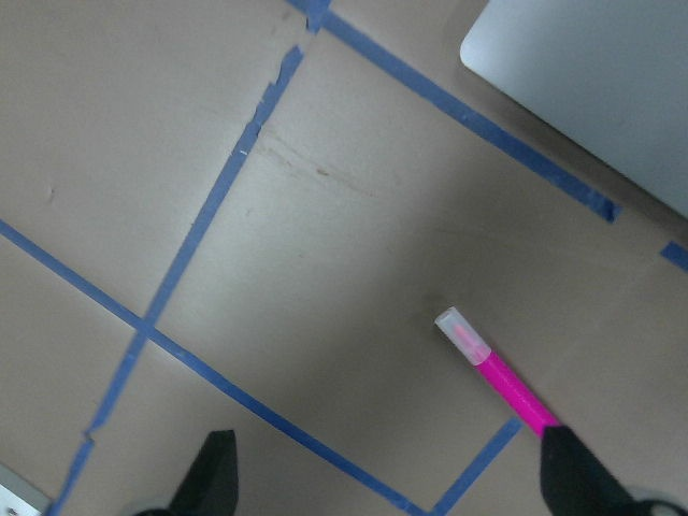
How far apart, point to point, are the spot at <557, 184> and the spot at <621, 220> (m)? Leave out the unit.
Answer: 0.042
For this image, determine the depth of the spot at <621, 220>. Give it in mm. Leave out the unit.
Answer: 282
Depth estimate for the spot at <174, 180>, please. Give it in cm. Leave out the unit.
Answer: 32.8
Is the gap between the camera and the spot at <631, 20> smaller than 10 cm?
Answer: no
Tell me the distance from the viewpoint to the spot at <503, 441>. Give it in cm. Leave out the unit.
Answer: 32.8
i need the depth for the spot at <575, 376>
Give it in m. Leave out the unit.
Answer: 0.308
